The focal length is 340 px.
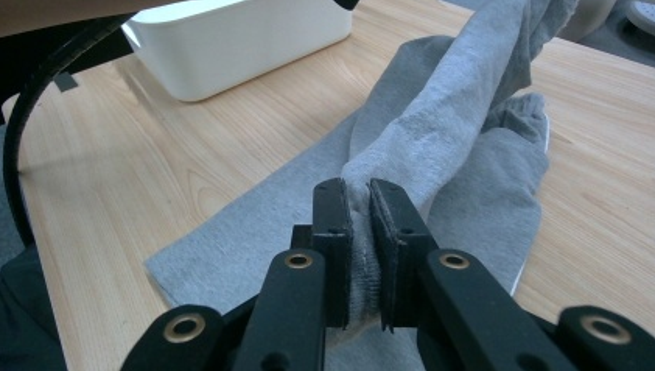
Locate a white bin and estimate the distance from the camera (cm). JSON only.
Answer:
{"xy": [238, 38], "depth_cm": 35.9}

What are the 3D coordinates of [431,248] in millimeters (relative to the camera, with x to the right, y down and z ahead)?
(24, 14, 77)

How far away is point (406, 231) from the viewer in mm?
80

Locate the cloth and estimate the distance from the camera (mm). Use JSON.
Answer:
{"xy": [231, 239], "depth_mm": 259}

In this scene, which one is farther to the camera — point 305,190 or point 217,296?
point 305,190

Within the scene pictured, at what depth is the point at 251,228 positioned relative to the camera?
0.264 meters

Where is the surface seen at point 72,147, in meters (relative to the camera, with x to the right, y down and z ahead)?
(-0.265, -0.040, 0.346)

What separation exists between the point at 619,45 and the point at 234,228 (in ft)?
6.550

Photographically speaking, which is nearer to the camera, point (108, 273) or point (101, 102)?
point (108, 273)

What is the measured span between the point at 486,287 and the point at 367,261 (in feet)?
0.114

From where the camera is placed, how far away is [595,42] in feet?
5.126

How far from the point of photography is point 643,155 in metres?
0.294

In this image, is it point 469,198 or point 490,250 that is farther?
point 469,198

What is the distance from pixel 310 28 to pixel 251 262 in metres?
0.301

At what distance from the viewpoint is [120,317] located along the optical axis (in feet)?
0.733

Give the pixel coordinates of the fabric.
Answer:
(441, 131)

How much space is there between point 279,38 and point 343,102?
0.111 m

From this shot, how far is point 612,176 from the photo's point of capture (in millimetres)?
280

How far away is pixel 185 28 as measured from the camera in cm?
31.7

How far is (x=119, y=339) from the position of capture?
214mm
